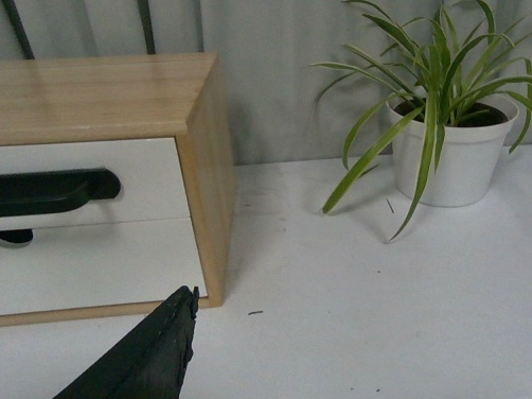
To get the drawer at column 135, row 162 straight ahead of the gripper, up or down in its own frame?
Down.

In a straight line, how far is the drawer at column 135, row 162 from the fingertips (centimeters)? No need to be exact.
30cm.

